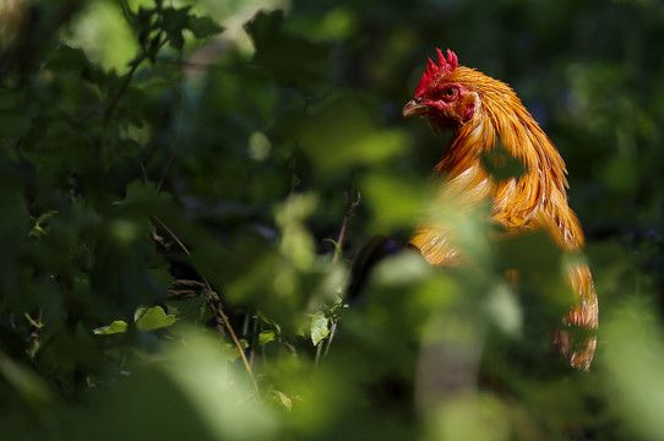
Prompt: Is the camera closer to point [366, 140] than to the thin twig located at [216, 308]? (Y/N)
Response: Y

Prompt: How far off is the green leaf located at [287, 52] from whoever took this picture?
Response: 100.9 cm

Prompt: Checking: how far is the sunlit leaf located at [154, 320] from the thin twig located at [216, 308]?
Response: 14.0 cm

Prompt: Along the optical axis, what's the offset from the sunlit leaf located at [154, 320] to point [473, 147]?
Response: 68.5 cm

